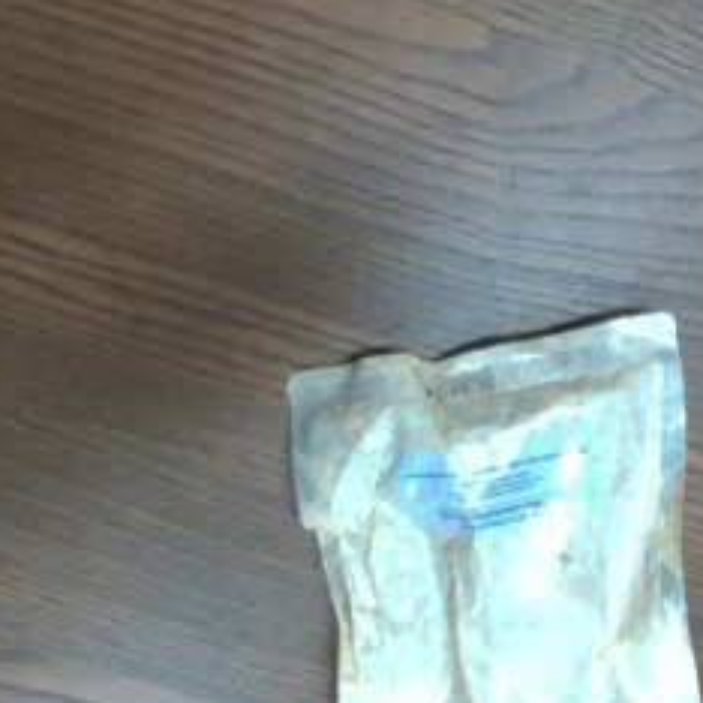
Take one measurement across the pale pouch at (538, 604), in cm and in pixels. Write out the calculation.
Real size ≈ 13.5 cm
Edges: (339, 628), (683, 588)
Size in pixels = √((683 - 339)² + (628 - 588)²) = 346 px
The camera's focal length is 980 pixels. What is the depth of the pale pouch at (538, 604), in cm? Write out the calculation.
Distance from the camera = focal length · real size / size in pixels = 980 · 13.5 / 346 = 38.2 cm
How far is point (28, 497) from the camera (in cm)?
37.4
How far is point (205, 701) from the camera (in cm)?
39.0
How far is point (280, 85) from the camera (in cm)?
36.2
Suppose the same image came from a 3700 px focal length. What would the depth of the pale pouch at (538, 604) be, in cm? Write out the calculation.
Distance from the camera = focal length · real size / size in pixels = 3700 · 13.5 / 346 = 144.4 cm
